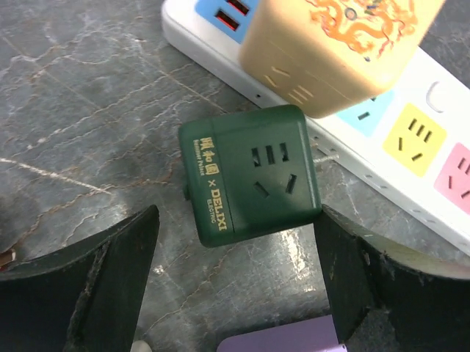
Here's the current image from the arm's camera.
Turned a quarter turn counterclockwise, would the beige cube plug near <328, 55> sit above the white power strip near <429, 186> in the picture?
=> No
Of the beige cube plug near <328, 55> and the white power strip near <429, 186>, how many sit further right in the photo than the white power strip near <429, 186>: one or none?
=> None
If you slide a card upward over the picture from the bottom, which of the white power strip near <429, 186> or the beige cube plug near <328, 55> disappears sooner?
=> The white power strip
